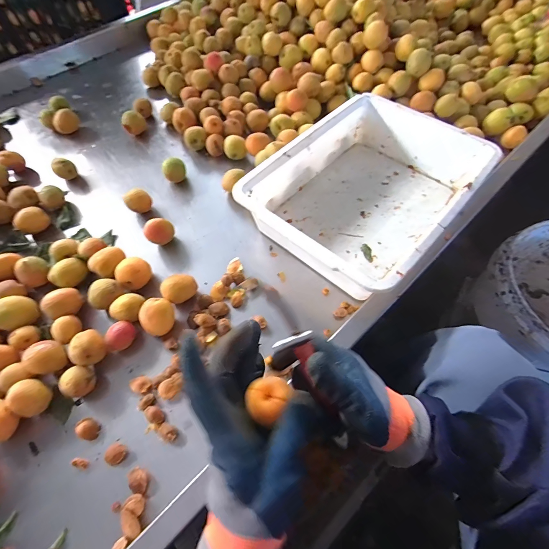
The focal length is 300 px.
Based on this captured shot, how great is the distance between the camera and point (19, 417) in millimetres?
378

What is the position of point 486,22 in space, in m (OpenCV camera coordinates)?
(0.606, -0.721, 0.869)

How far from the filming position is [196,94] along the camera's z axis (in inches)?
27.00

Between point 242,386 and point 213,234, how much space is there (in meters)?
0.325

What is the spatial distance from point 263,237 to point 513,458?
0.407 meters

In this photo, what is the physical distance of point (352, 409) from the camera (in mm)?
241

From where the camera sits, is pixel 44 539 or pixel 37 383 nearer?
pixel 44 539

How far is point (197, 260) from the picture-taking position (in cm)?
51.9

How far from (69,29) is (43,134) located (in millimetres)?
480

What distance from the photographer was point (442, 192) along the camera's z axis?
556 mm

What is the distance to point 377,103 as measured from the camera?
57.1 cm

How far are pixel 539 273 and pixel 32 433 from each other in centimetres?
99.8

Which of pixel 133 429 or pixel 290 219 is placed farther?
pixel 290 219

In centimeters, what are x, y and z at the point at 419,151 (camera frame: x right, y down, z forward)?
(27.0, -22.8, 56.3)

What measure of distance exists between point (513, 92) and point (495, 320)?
48.1 cm

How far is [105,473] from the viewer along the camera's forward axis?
0.361 meters

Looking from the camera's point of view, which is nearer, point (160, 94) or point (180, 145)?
point (180, 145)

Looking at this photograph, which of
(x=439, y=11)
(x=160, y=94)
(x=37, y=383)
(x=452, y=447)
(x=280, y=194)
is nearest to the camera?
(x=452, y=447)

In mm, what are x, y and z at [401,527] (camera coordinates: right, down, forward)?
(258, 514, 616)

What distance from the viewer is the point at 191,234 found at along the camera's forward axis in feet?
1.764

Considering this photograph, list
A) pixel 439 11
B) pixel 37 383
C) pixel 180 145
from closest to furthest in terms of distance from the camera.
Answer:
pixel 37 383 → pixel 180 145 → pixel 439 11

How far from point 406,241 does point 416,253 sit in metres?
0.119

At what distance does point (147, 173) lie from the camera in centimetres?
61.8
